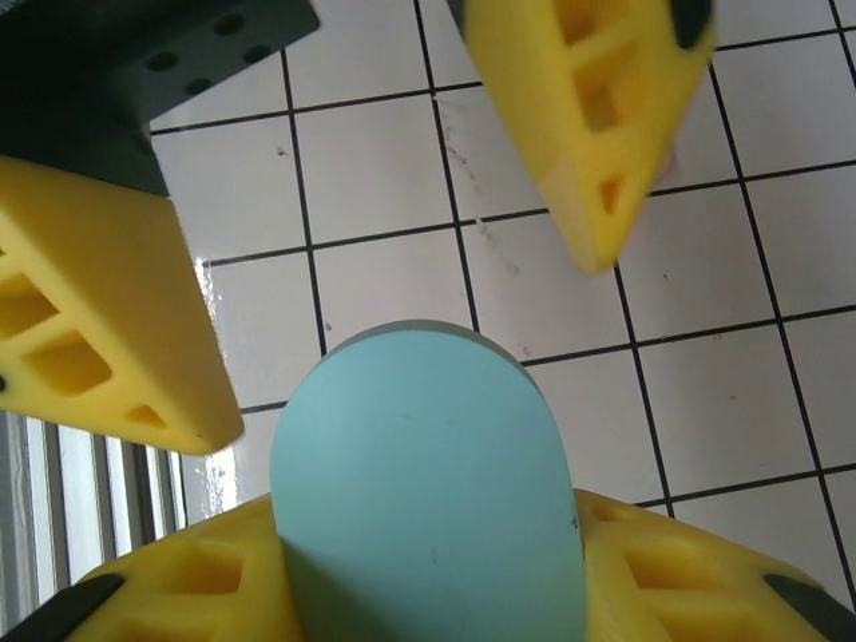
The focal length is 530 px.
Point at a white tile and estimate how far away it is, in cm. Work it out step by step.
Position in the image: (542, 308)
Edges: (533, 217), (557, 354)
Apparent size = √((557 − 533)² + (354 − 217)²) = 139 px
Physical size ≈ 9.4 cm
Depth = focal length × physical size / apparent size = 530 × 9.4 / 139 = 35.8 cm
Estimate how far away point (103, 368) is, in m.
0.090
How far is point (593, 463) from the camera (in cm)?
33.3
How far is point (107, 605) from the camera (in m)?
0.058
